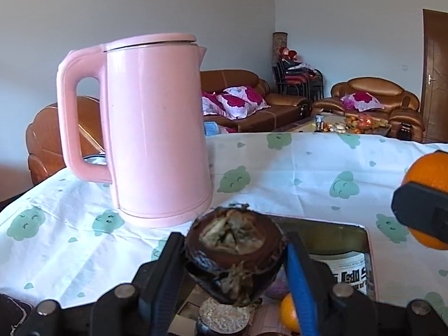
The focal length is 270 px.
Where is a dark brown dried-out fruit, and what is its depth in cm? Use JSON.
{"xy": [235, 248], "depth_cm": 10.1}
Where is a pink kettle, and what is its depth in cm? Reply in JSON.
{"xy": [156, 170], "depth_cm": 31.1}
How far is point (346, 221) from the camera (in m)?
0.33
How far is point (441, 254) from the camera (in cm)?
23.8
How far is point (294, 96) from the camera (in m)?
3.69
